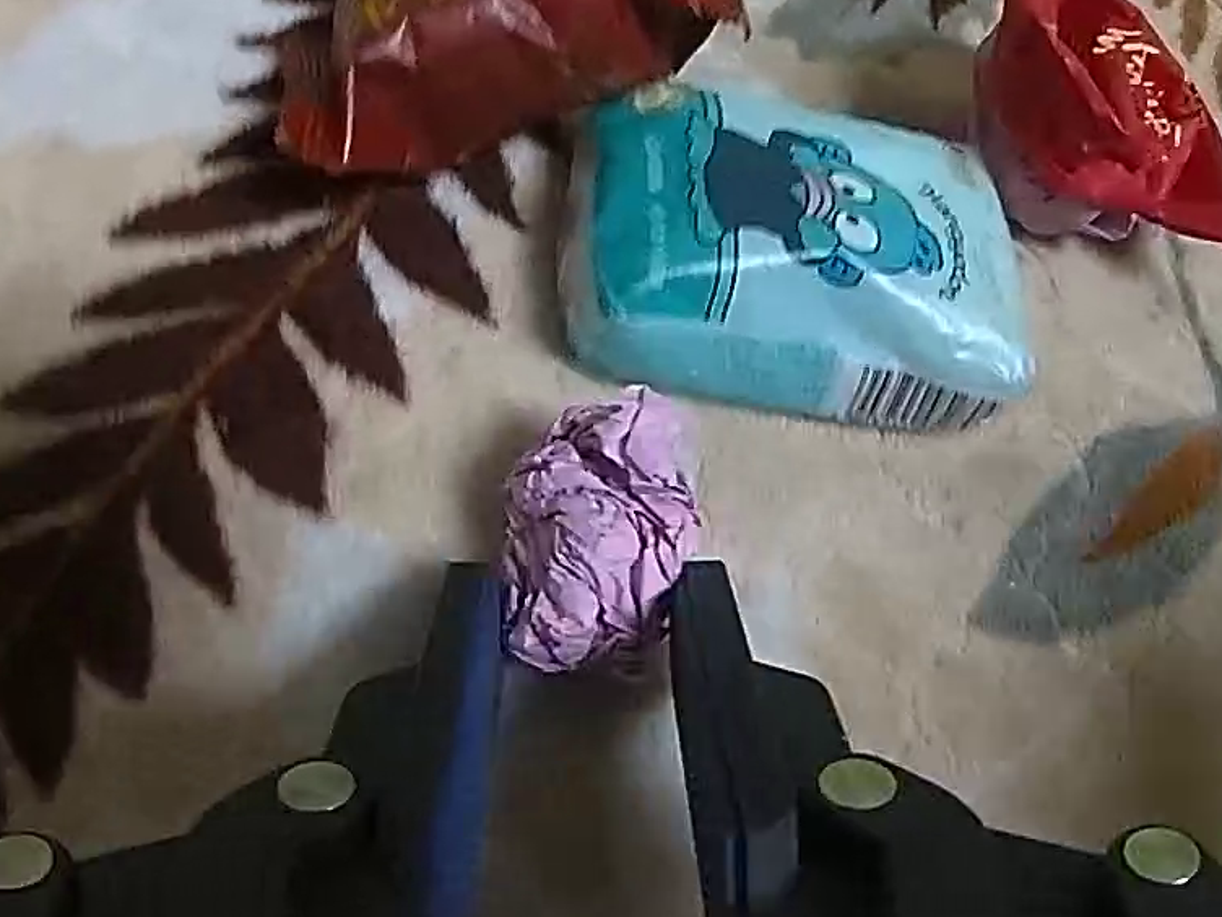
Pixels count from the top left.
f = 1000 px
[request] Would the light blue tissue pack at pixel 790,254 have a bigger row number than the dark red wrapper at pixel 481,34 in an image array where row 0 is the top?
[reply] Yes
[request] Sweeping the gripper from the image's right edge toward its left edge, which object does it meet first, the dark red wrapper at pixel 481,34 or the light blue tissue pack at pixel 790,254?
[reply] The light blue tissue pack
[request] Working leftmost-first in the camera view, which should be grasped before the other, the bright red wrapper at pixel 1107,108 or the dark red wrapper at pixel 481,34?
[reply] The dark red wrapper
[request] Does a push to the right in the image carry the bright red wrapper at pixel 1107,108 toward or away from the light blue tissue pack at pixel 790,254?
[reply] Away from
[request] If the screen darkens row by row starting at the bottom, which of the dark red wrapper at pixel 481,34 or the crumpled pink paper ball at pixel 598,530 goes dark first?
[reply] The crumpled pink paper ball
